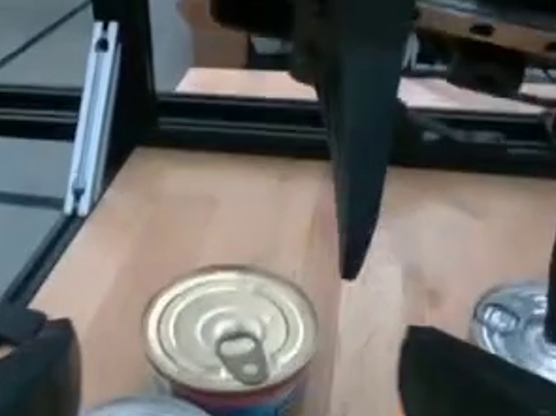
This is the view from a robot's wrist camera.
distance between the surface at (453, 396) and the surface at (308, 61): 0.122 m
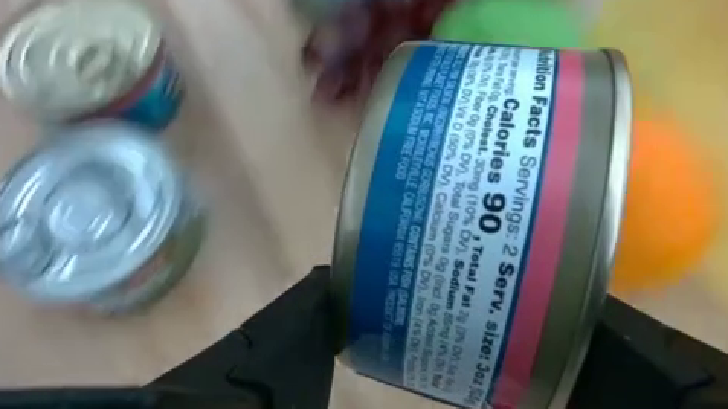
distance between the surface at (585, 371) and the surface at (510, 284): 0.020 m
